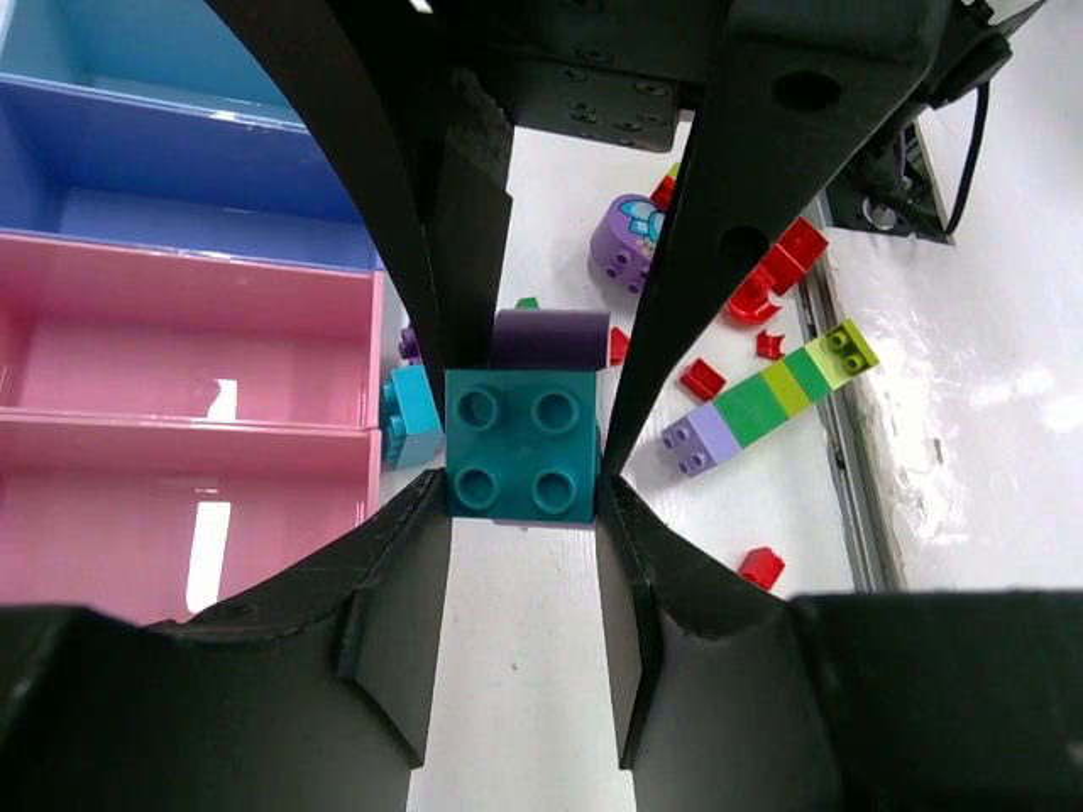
1. Which 3D move takes the pink bin at (190, 398) to the teal-on-green lego at (520, 427), stated as camera left/right, up/down and forward/back distances?
A) 0.17 m to the right, 0.01 m down, 0.19 m back
B) 0.17 m to the left, 0.01 m down, 0.19 m back
A
2. So the gripper opens to 0.02 m. Is the teal-on-green lego at (520, 427) too wide for it?
A) Yes
B) No
A
